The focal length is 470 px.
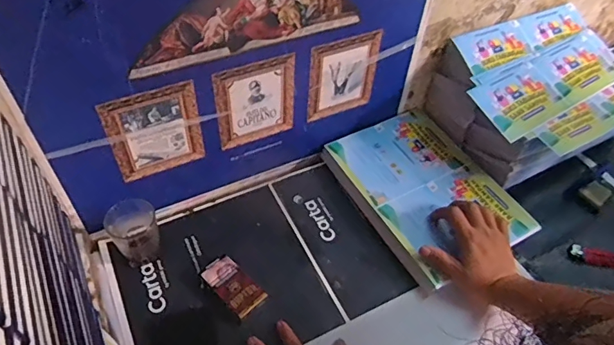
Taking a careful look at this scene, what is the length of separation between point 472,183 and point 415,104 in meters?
0.183

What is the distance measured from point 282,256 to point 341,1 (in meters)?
0.373

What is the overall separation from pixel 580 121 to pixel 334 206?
0.411m

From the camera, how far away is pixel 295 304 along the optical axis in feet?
2.144

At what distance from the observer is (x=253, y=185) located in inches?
31.32

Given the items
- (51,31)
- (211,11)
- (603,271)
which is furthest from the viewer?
(603,271)

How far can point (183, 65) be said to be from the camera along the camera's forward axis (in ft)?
1.906

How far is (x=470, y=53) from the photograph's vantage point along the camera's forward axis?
30.27 inches

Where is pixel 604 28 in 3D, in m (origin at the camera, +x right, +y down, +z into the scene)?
(0.626, -0.303, 0.978)

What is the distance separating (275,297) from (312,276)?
64 mm

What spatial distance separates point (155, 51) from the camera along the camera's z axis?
1.804 ft

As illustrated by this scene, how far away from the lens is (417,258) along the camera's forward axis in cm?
67.4

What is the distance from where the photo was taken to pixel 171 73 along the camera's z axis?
22.97 inches

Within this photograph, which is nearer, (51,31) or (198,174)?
(51,31)

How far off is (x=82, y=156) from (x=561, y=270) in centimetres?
69.8

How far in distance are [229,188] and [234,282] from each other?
0.634 ft

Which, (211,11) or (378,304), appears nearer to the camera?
(211,11)

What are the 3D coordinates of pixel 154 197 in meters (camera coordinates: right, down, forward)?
(-0.230, 0.038, 0.705)

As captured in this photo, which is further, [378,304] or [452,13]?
[452,13]

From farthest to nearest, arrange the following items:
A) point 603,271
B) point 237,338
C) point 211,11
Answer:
1. point 603,271
2. point 237,338
3. point 211,11

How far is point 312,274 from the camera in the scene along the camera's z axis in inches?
27.02

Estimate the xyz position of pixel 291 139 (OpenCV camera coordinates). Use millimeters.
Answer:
(-26, -54, 776)

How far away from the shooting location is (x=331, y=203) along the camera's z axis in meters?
0.769
